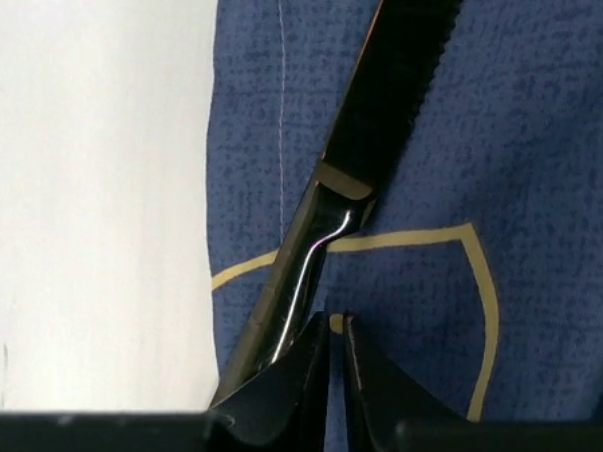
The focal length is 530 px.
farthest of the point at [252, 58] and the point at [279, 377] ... the point at [252, 58]
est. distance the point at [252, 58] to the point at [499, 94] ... 0.07 m
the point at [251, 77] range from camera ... 0.15 m
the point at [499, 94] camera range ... 0.12 m
